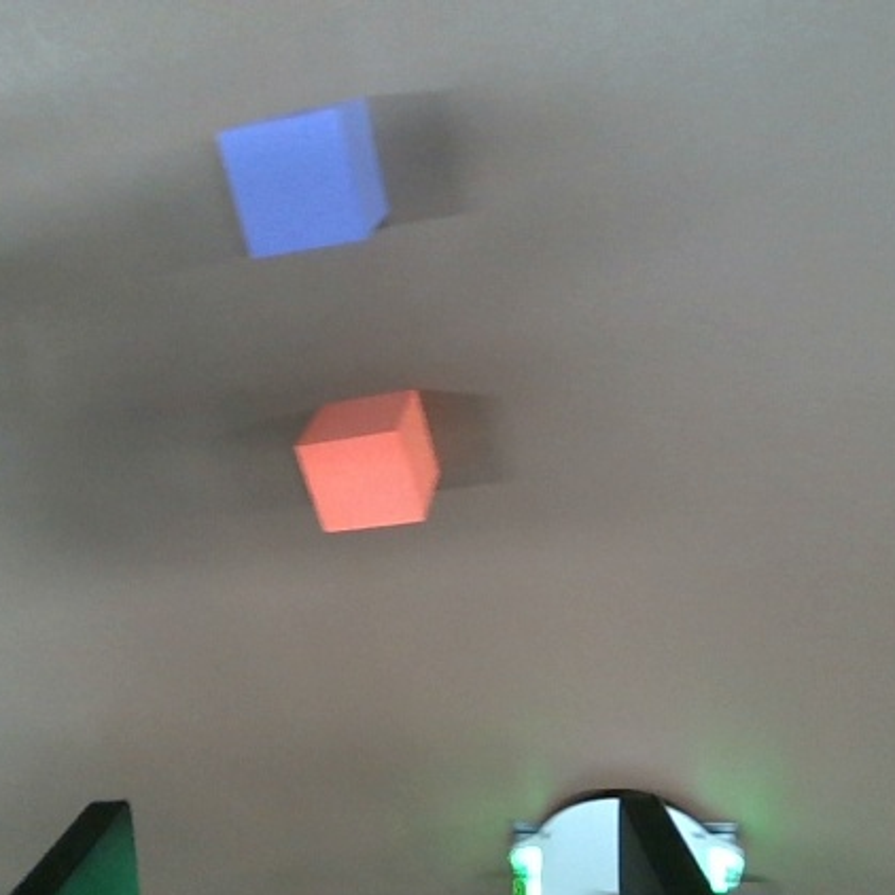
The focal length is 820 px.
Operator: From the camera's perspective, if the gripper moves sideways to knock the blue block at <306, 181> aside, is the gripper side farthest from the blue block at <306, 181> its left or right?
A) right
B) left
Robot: A
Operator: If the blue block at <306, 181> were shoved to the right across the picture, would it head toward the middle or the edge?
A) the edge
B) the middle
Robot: B
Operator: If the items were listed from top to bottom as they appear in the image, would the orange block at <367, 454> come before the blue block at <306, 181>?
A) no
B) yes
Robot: A
